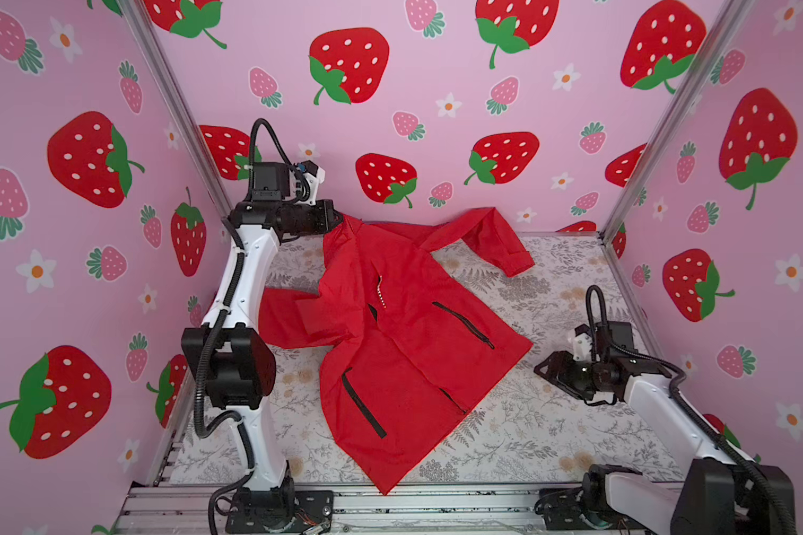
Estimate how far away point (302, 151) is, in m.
1.049
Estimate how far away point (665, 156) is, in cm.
101.3
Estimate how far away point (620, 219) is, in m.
1.196
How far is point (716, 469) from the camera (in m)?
0.420
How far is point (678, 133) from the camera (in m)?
0.967
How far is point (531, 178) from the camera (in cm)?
111.5
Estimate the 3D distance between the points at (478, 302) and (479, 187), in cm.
34.3
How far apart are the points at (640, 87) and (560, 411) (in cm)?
77.9
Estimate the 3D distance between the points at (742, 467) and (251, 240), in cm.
68.1
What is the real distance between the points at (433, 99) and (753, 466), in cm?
87.6
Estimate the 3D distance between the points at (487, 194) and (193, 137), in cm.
80.7
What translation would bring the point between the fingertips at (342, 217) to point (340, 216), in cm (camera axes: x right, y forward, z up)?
-0.4, -1.5, 0.0
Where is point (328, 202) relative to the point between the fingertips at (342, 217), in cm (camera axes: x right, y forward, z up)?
-1.2, -10.1, 1.6
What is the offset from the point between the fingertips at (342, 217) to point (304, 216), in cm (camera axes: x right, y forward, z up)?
-5.5, -12.2, -1.4
